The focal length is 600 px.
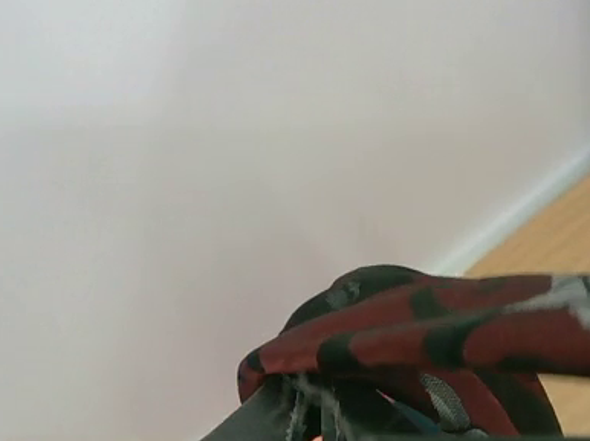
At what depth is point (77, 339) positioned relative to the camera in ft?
2.12

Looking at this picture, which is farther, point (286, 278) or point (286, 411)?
point (286, 278)

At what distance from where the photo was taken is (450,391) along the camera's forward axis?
119mm

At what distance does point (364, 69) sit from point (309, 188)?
0.14 m

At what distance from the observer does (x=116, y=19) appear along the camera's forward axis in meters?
0.53

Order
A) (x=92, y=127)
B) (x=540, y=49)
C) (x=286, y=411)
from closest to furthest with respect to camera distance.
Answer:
(x=286, y=411)
(x=92, y=127)
(x=540, y=49)

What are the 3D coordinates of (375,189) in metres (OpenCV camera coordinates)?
(0.095, -0.035, 0.706)

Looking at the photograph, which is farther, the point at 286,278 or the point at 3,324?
the point at 286,278

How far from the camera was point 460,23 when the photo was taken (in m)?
0.66

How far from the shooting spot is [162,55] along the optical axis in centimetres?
55.9

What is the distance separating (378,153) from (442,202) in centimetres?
12.5

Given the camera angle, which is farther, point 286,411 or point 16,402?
point 16,402

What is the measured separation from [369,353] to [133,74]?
19.73 inches

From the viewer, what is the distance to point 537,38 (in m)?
0.70

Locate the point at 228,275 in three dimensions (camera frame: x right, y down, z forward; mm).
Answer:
(-74, 63, 682)

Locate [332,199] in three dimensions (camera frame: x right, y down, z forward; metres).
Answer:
(0.043, -0.024, 0.690)

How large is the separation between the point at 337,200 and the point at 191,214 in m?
0.17

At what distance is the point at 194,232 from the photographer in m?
0.64

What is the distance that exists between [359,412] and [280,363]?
2.8 cm

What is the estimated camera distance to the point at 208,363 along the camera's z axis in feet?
2.37

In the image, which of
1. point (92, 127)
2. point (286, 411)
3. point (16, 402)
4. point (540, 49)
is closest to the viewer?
point (286, 411)

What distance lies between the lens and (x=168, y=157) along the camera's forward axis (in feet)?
1.97

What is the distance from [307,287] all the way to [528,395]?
0.60 metres
